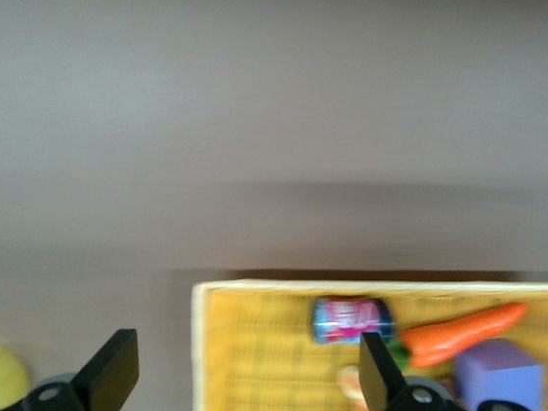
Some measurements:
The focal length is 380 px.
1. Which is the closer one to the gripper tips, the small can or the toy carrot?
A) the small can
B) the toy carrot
A
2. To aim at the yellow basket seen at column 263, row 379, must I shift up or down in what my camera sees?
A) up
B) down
B
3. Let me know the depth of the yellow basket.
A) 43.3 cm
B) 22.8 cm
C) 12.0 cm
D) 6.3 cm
A
